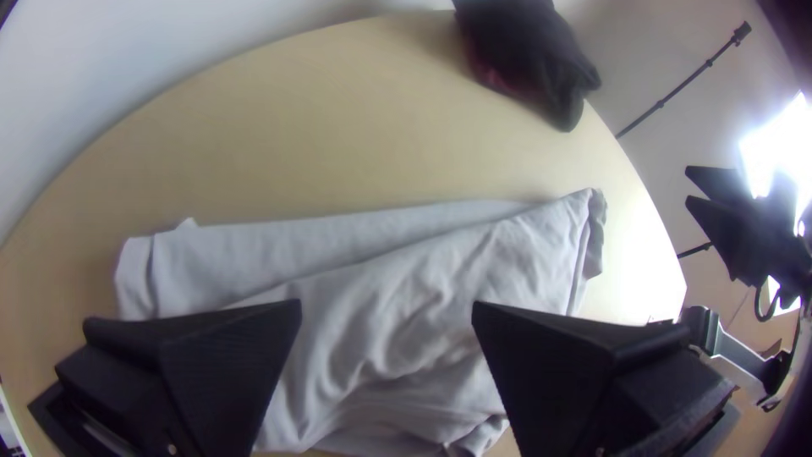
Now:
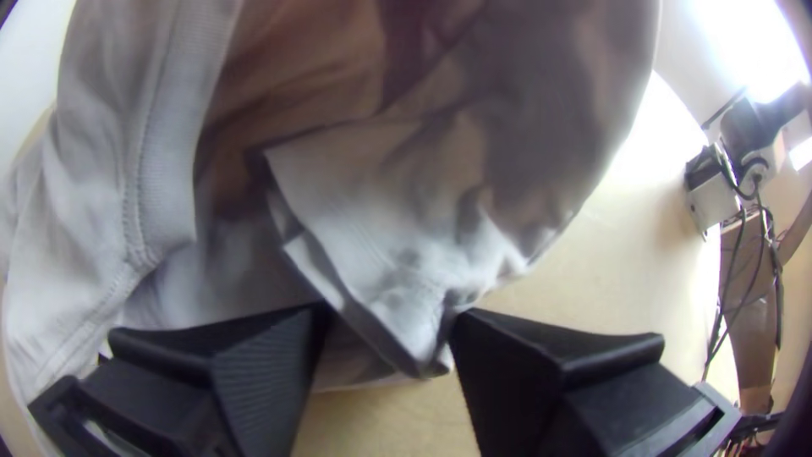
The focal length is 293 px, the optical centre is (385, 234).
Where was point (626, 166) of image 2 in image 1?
hidden
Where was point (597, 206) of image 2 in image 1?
hidden
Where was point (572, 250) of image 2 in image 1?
hidden
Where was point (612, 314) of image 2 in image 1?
hidden
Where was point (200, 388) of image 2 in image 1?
on the gripper
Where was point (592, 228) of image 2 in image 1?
hidden
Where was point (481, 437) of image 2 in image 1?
on the gripper
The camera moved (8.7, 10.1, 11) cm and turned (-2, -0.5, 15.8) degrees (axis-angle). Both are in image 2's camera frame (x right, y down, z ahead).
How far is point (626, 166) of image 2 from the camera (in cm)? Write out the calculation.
Same point in image 1: hidden, so can't triangulate
Estimated depth ~ 16.9 cm
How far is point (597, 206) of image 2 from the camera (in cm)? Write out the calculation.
Same point in image 1: hidden, so can't triangulate
Estimated depth ~ 15.1 cm
